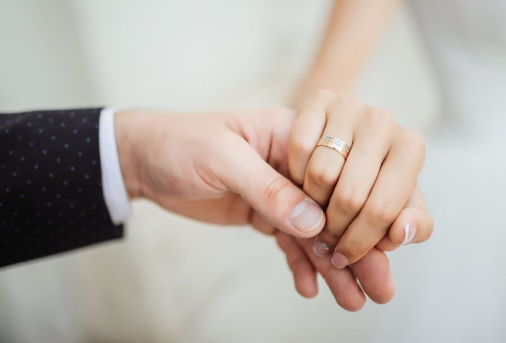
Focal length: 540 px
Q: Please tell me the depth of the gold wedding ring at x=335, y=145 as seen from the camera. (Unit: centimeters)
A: Roughly 29.7 cm
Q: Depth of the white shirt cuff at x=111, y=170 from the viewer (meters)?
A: Roughly 0.361 m
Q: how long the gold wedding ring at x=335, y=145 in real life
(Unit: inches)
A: Roughly 0.7 in
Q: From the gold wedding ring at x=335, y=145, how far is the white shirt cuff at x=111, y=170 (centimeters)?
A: Roughly 15.5 cm
